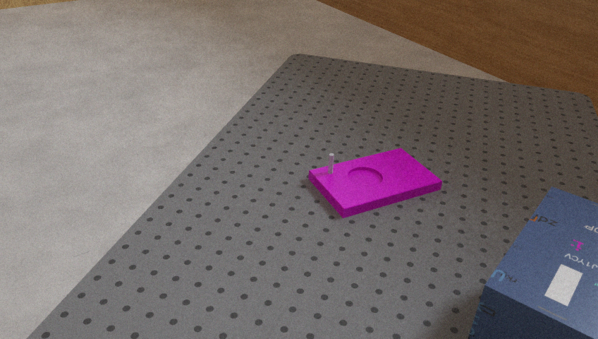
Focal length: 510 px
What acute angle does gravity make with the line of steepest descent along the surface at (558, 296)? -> 90°
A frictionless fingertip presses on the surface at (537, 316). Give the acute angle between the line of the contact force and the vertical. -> 90°
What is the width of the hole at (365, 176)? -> 3.1 cm
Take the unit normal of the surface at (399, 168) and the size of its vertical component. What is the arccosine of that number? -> 0°
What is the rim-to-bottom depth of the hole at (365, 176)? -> 0.3 cm
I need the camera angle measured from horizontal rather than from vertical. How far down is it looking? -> 33°
